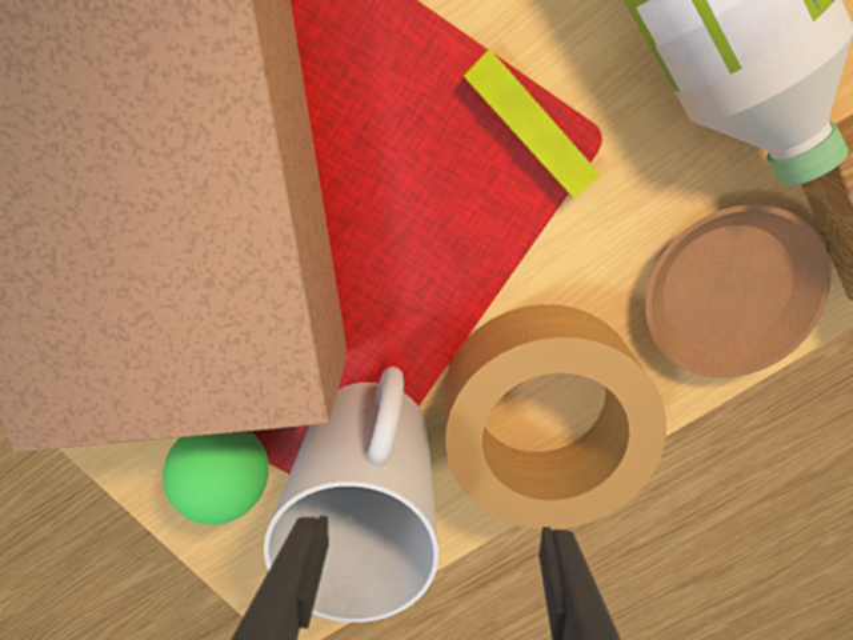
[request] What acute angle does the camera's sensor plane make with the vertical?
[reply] approximately 69°
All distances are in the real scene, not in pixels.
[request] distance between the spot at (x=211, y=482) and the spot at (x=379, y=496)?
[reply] approximately 9.9 centimeters
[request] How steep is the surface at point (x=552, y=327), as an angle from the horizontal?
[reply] approximately 90°
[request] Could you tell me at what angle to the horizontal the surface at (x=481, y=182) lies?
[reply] approximately 0°
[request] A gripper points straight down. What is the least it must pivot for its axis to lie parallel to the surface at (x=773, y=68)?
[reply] approximately 75°
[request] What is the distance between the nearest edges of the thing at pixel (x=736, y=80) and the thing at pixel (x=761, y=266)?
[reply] approximately 1.8 centimeters
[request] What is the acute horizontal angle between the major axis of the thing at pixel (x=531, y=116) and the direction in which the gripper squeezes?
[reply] approximately 44°
